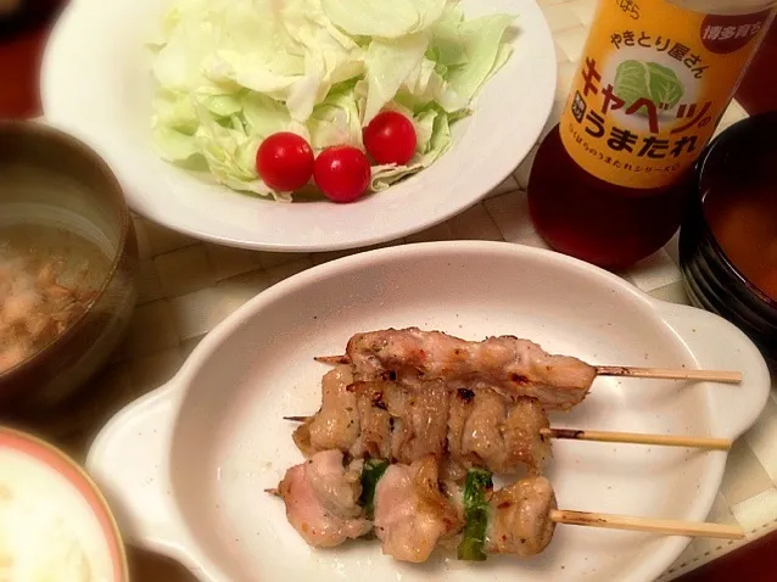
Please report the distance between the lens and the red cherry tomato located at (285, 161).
467 mm
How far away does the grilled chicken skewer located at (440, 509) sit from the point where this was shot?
384 mm
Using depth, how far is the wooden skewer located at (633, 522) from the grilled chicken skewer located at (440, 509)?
64 mm
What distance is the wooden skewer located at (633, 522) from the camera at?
376 mm
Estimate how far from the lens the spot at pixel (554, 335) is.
457 mm
